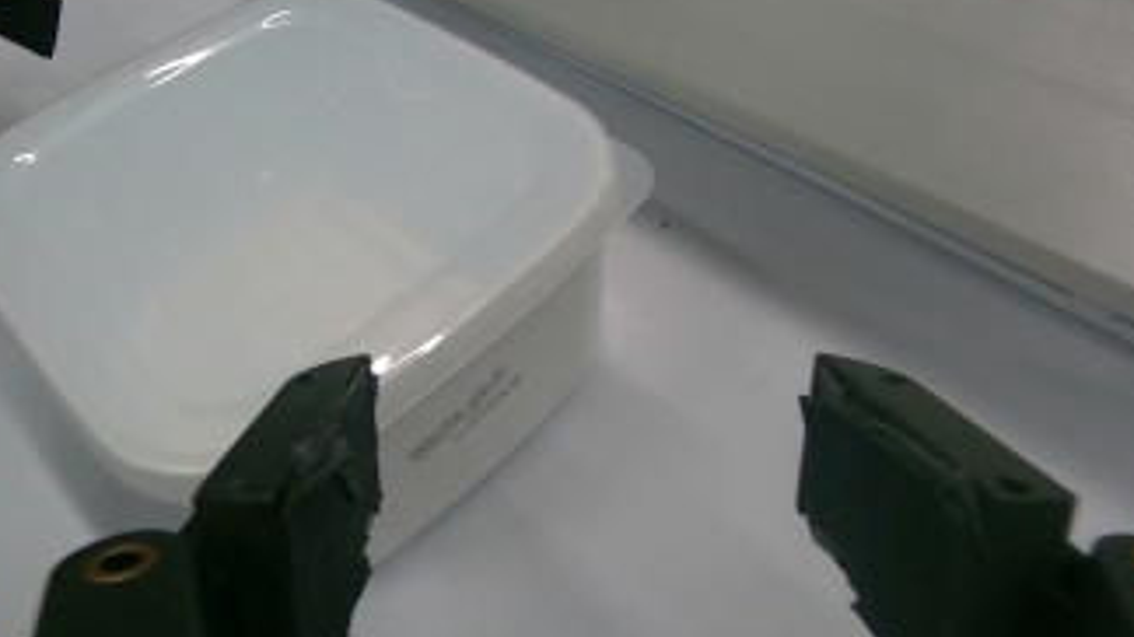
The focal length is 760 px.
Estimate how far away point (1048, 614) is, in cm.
6.7
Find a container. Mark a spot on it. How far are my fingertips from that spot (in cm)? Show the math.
Where the fingertips would meet: at (586, 425), depth: about 11.2 cm
Container: at (313, 194), depth: about 16.2 cm
Forward = object depth - fingertip depth = 16.2 - 11.2 = 5.0 cm
Right of the fingertips: about -5.4 cm
Down from the fingertips: about -4.6 cm
Total distance = sqrt(forward^2 + right^2 + down^2) = sqrt(5.0^2 + (-5.4)^2 + (-4.6)^2) = 8.7 cm
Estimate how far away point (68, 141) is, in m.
0.17
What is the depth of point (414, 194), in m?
0.16
